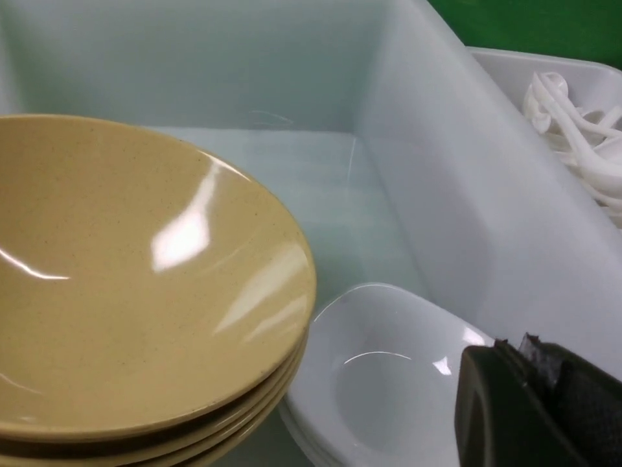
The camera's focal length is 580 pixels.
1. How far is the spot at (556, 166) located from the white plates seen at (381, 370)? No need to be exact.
The vector from the spot at (556, 166) to the white plates seen at (381, 370) has a length of 16 centimetres.
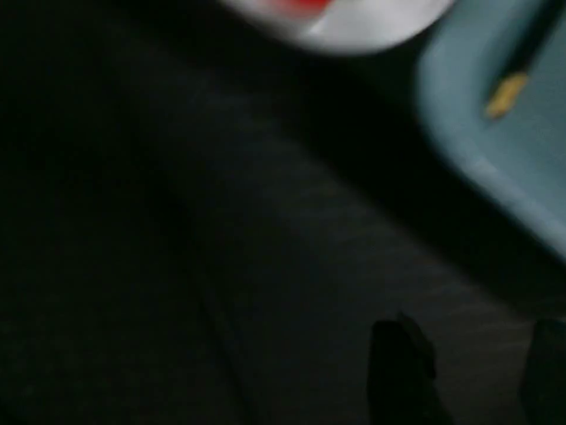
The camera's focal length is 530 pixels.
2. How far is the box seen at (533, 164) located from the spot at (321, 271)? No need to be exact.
The vector from the box seen at (533, 164) to the spot at (321, 271) has a length of 11 centimetres.
